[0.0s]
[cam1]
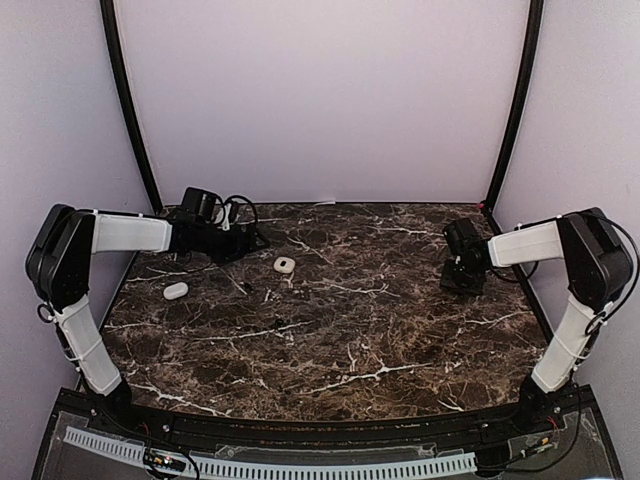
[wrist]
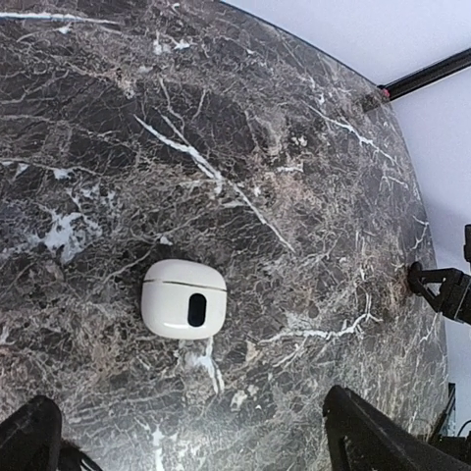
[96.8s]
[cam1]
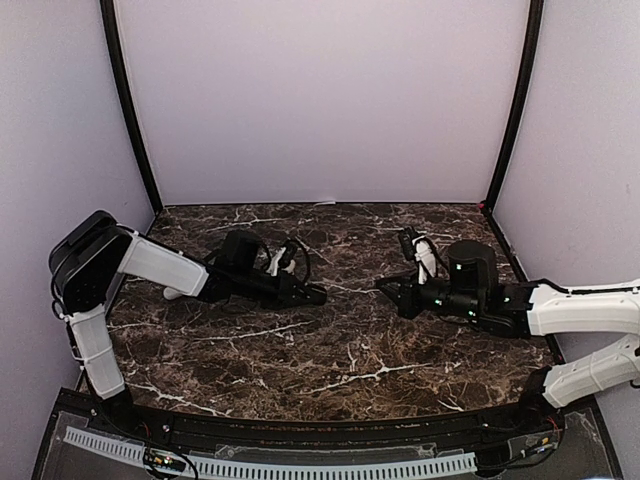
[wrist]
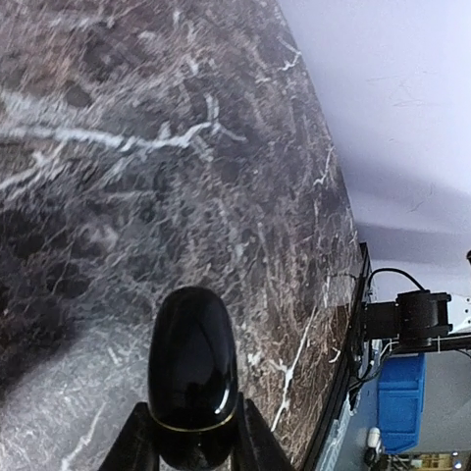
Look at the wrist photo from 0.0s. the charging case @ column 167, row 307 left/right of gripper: left
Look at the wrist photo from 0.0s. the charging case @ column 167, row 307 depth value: 6.9 inches
